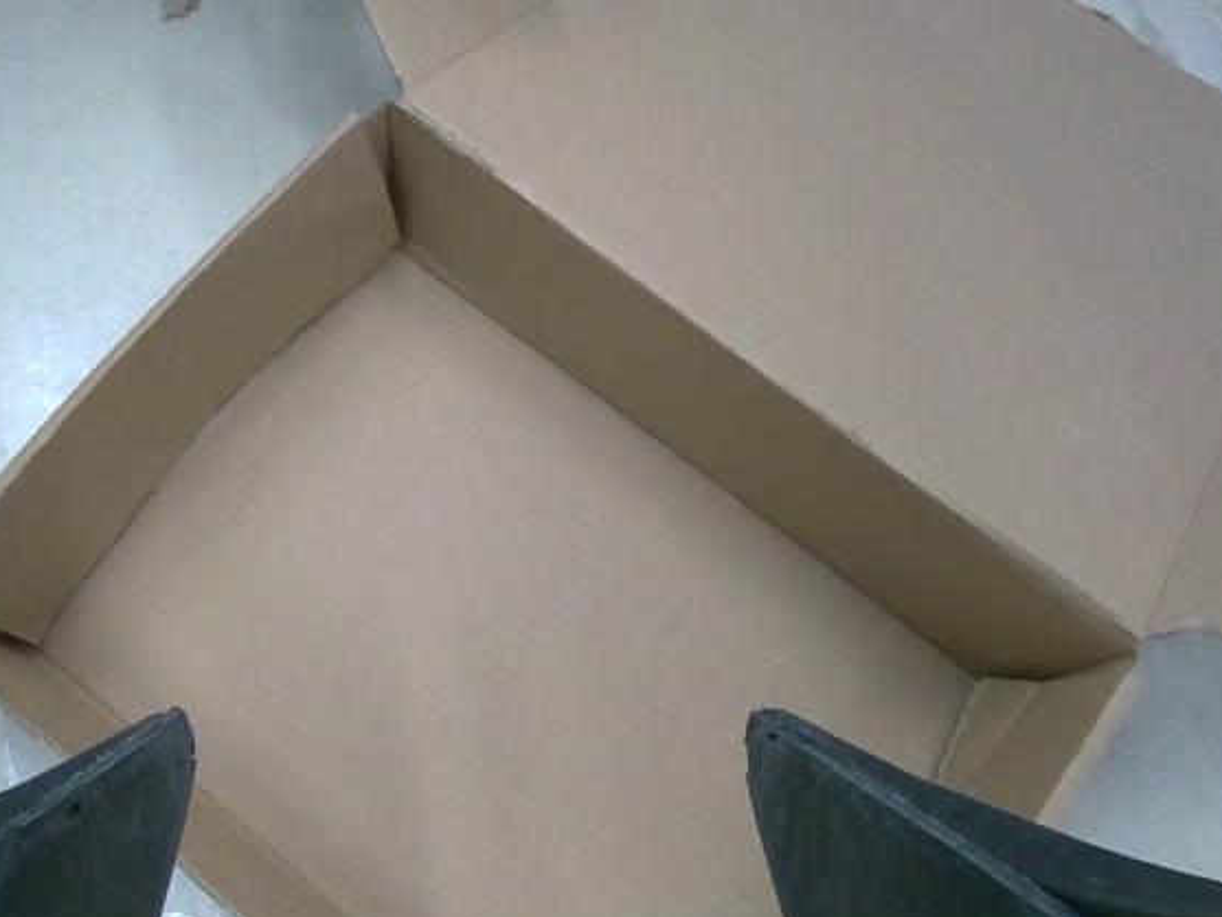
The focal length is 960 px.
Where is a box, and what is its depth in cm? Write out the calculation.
Position in the image: (784, 360)
Edges: (317, 154), (1084, 769)
Size in pixels = sqrt((1084 - 317)^2 + (769 - 154)^2) = 983 px
Real size ≈ 26.0 cm
Distance = focal length * real size / size in pixels = 960 * 26.0 / 983 = 25.4 cm
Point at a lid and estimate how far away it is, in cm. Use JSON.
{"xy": [986, 229], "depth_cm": 29.1}
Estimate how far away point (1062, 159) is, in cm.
31.8
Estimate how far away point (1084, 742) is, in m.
0.24
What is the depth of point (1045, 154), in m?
0.32
